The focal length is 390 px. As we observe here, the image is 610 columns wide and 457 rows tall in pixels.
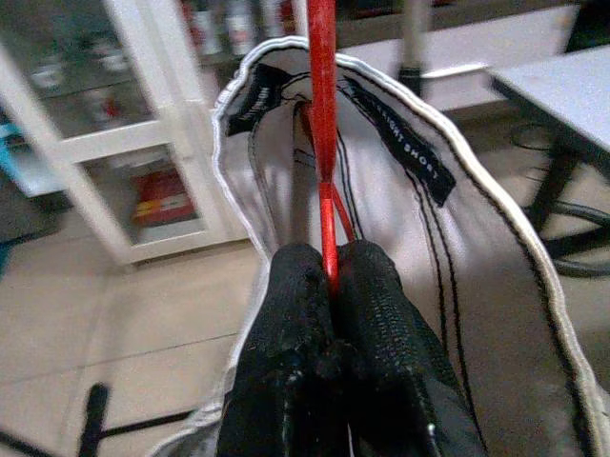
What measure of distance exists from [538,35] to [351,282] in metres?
1.072

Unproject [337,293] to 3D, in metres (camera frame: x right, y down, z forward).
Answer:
(0.006, 0.014, 0.076)

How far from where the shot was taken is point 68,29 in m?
0.855

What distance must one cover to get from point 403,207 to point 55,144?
0.968 metres

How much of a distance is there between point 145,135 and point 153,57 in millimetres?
178

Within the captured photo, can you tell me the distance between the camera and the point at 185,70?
0.811 meters

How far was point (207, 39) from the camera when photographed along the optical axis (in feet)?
2.739

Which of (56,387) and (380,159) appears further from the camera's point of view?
(56,387)

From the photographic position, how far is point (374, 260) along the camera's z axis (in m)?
0.078

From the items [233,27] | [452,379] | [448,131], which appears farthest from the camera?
[233,27]

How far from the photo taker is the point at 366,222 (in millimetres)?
137

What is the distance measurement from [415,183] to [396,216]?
0.048 ft

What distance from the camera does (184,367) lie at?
903 mm

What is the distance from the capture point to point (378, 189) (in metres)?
0.131

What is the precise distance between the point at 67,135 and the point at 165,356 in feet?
1.859

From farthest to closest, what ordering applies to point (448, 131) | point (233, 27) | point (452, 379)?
point (233, 27)
point (448, 131)
point (452, 379)

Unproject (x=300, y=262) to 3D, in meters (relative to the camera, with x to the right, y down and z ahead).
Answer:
(-0.001, 0.008, 0.080)

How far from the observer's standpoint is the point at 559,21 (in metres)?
0.878

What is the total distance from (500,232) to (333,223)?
0.138 ft

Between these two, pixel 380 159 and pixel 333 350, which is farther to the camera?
pixel 380 159

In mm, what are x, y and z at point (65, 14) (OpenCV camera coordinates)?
(-515, -451, 823)

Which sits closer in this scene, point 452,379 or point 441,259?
point 452,379

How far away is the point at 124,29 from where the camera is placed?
2.463 feet
